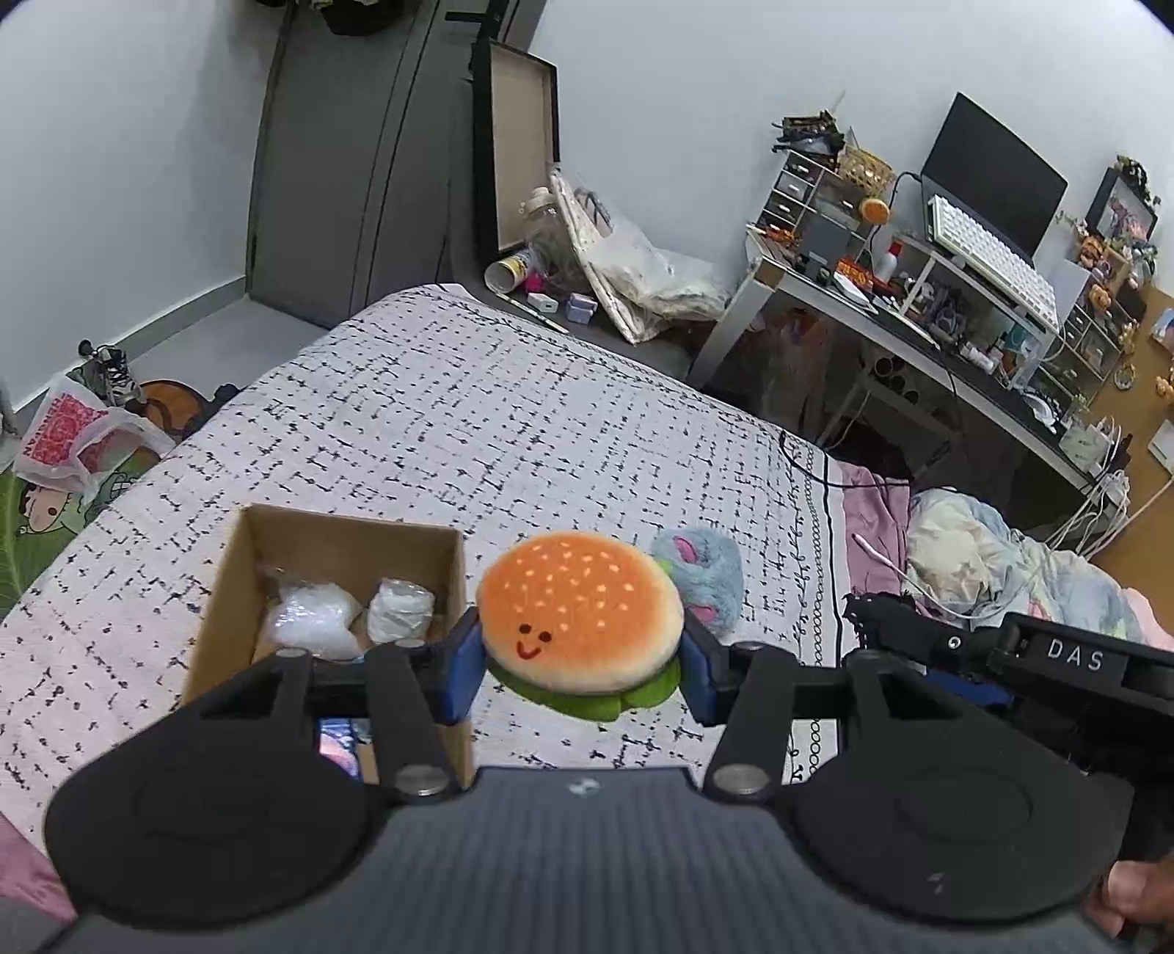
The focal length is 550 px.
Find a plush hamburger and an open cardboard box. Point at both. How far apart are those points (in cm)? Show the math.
Plush hamburger: at (580, 617), depth: about 11.8 cm
Open cardboard box: at (243, 580), depth: about 30.3 cm
Gap in the image plane: about 22.1 cm
Depth gap = 30.3 - 11.8 = 18.5 cm
Straight-line distance = sqrt(gap in the image plane^2 + depth gap^2) = sqrt(22.1^2 + 18.5^2) = 28.8 cm
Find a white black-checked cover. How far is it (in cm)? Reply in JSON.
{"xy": [441, 412], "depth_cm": 57.8}
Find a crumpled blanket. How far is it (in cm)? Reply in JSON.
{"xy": [984, 558], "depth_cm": 59.5}
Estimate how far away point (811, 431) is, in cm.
110.7
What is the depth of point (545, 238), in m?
0.957
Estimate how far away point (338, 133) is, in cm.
111.5
